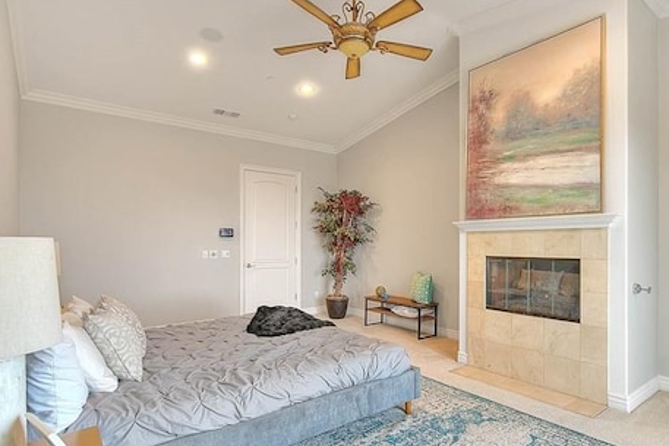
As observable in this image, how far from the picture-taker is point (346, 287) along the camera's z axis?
22.4 ft

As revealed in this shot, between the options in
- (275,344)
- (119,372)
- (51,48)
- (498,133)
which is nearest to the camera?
(119,372)

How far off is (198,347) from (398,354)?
4.75ft

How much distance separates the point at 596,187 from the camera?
9.56 ft

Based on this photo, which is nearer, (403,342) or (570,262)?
(570,262)

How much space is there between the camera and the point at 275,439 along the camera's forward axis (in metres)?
2.17

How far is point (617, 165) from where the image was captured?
2.83 meters

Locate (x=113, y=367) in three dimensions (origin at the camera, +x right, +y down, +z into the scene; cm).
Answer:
(-120, 81, 225)

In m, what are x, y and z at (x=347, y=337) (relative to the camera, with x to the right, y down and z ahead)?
(0.11, 0.89, 3.04)

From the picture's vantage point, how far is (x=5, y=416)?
3.73ft

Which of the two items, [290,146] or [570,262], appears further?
[290,146]

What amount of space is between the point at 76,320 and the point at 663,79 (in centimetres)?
462

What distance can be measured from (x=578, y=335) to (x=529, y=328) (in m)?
0.42

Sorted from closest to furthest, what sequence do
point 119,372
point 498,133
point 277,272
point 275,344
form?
point 119,372 < point 275,344 < point 498,133 < point 277,272

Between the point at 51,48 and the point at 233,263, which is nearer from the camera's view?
the point at 51,48

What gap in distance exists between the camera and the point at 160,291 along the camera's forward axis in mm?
5420

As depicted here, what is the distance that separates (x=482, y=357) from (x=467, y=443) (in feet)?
4.88

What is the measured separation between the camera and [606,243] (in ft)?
9.27

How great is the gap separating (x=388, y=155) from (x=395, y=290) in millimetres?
1999

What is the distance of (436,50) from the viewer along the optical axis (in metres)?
4.47

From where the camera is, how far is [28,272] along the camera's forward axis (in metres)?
1.08

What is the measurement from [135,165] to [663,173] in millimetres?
5723

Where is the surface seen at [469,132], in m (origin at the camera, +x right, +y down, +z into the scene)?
(1.33, -0.87, 3.89)
